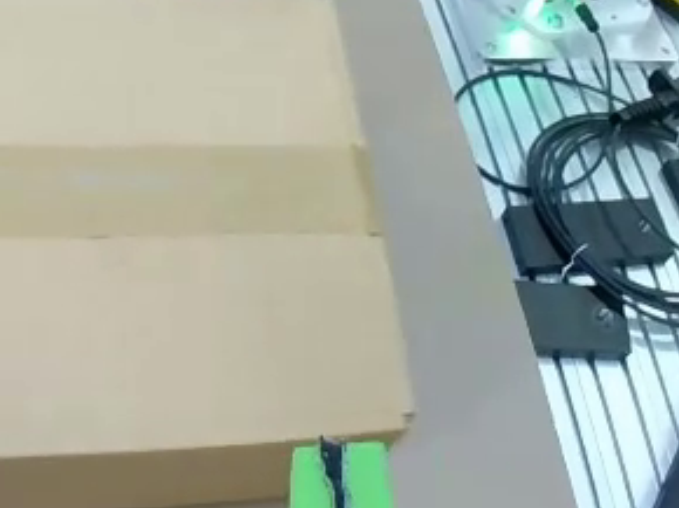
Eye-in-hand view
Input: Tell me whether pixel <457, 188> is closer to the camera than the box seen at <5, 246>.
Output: no
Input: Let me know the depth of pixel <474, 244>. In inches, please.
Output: about 20.4 inches
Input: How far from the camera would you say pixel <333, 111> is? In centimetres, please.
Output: about 41.9 centimetres
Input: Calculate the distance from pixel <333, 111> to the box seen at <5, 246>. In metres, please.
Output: about 0.173 metres
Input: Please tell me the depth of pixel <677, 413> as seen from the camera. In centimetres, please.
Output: about 65.2 centimetres
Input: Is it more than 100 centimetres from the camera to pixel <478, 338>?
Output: no
